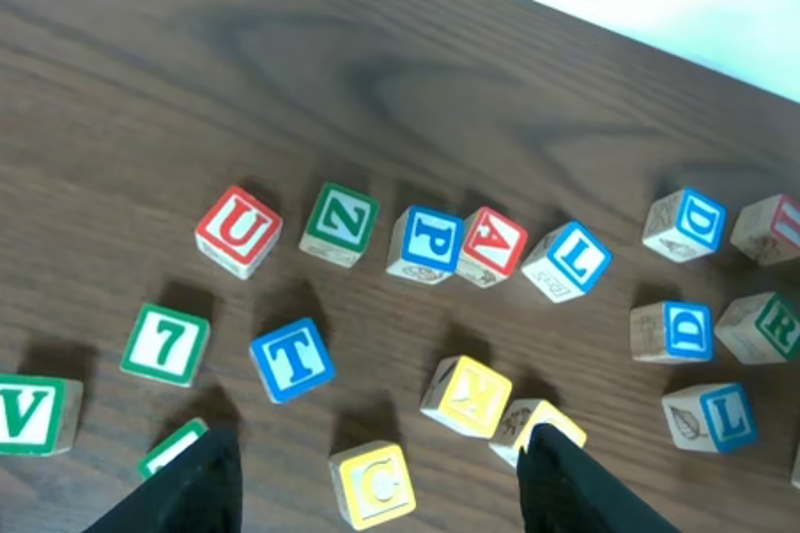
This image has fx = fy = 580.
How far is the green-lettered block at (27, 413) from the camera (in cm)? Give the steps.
Actual span ≈ 3.1 cm
Edges: (24, 454), (30, 375)
Apparent span = sqrt((30 - 24)^2 + (454 - 375)^2) = 79 px
Depth = focal length * actual span / apparent span = 580 * 3.1 / 79 = 22.8 cm
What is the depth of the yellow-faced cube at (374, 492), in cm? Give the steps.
Actual span ≈ 3.4 cm
Edges: (361, 445), (383, 521)
Apparent span = sqrt((383 - 361)^2 + (521 - 445)^2) = 79 px
Depth = focal length * actual span / apparent span = 580 * 3.4 / 79 = 25.0 cm
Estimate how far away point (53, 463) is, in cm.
25.3
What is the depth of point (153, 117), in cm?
30.3
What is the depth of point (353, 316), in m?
0.303
